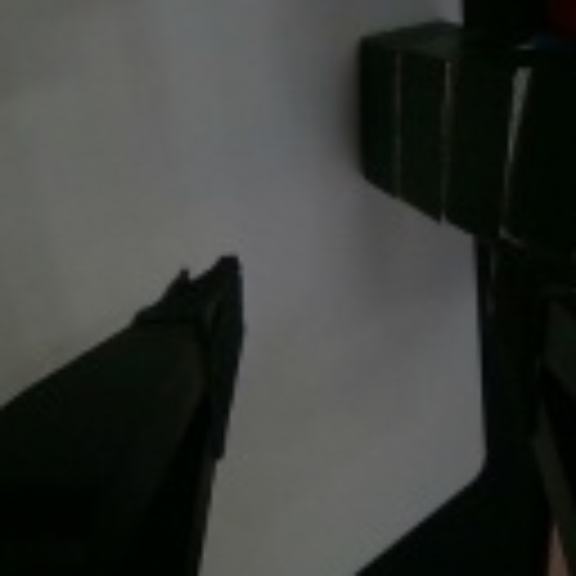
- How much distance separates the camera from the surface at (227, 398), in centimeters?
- 13.4 centimeters
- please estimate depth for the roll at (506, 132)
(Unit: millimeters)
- 198 millimeters
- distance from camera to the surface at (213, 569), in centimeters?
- 27.1 centimeters
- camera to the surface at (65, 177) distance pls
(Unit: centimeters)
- 20.6 centimeters
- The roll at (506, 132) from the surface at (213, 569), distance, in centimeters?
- 16.1 centimeters
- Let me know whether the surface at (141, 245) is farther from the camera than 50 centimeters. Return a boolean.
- false
